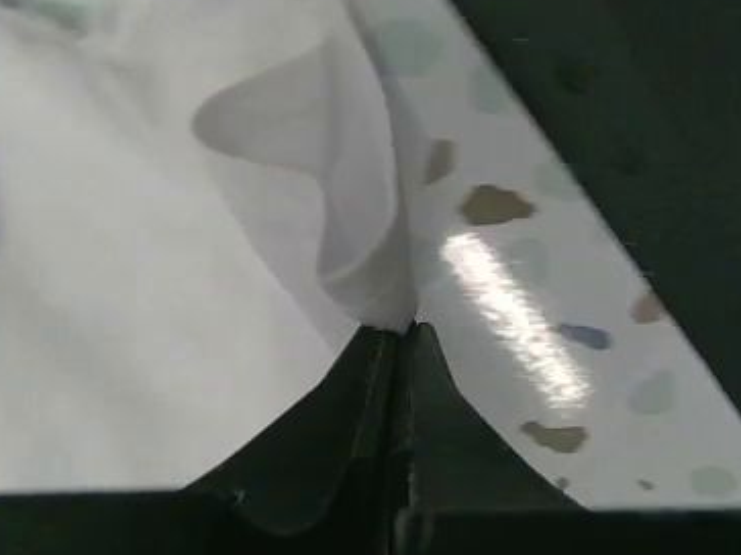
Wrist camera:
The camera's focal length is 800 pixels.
Counting only the direction the gripper points, the white cloth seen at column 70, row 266 is ahead of the jaw tips by 6.2 cm.
With the gripper as reference, the white cloth sits to the left.
